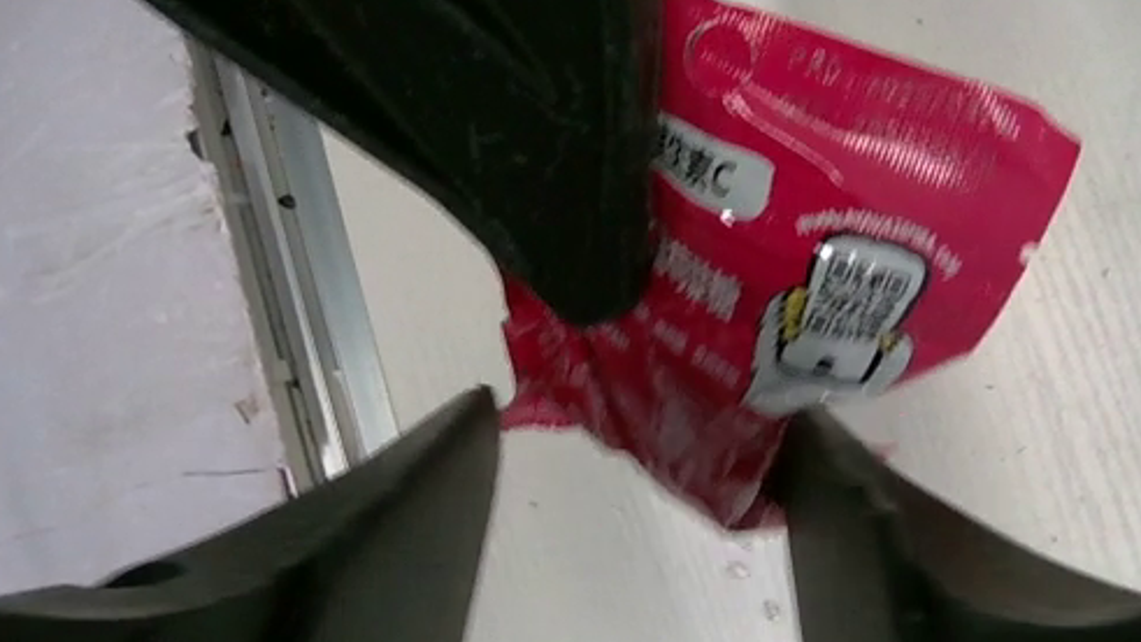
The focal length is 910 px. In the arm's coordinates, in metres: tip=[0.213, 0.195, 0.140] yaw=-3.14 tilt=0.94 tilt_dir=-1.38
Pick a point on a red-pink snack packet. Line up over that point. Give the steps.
Red-pink snack packet: at (854, 196)
Going straight down, the gripper lands at: (638, 415)
Error right in the picture ≈ 0.036 m
Error up in the picture ≈ 0.029 m
Picture right, in the arm's axes = (cos(yaw), sin(yaw)) = (cos(-3.14), sin(-3.14)) = (-1.000, -0.002)
Picture up, in the arm's axes = (-sin(yaw), cos(yaw)) = (0.002, -1.000)
Move = error right * picture right + error up * picture up = 0.036 * (-1.000, -0.002) + 0.029 * (0.002, -1.000) = (-0.036, -0.029) m
Target = tip + move = (0.213, 0.195) + (-0.036, -0.029) = (0.177, 0.166) m
Length of the move = sqrt((-0.036)^2 + (-0.029)^2) = 0.046 m
Lined up before the move (within 0.02 m)? 0.046 >= 0.02, so no
